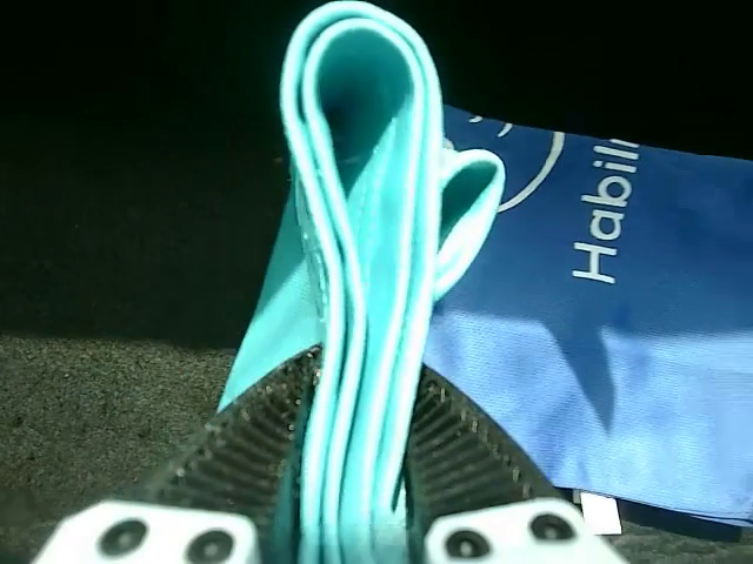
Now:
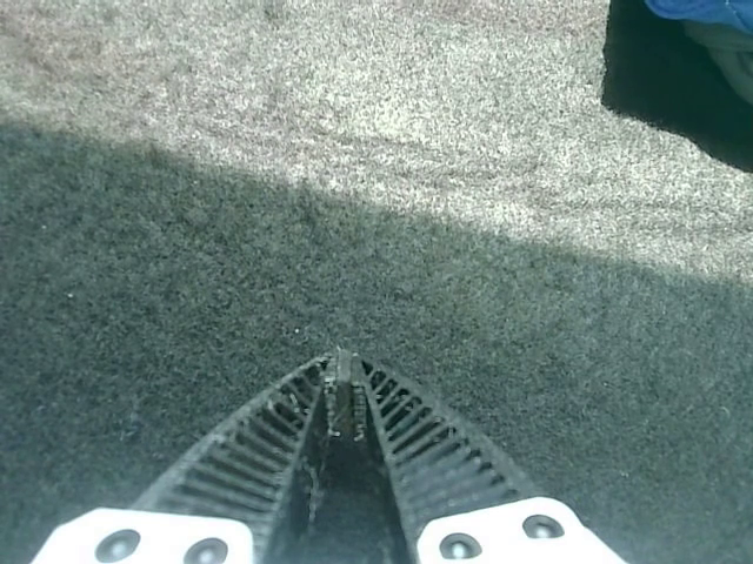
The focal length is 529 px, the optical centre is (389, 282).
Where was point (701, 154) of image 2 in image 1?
hidden
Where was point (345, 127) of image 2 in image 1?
hidden
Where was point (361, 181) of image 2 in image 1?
hidden
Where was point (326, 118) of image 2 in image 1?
hidden
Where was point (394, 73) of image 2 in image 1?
hidden
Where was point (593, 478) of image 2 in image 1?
out of view
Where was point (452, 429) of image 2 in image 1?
on the gripper
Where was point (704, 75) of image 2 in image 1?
hidden
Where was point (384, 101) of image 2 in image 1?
hidden
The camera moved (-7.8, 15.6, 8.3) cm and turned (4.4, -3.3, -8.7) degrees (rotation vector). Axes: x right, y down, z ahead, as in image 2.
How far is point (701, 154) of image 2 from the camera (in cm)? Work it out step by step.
Same point in image 1: hidden, so can't triangulate
Estimated depth ≈ 16.0 cm
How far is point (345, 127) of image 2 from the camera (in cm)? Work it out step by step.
Same point in image 1: hidden, so can't triangulate
Estimated depth ≈ 15.9 cm
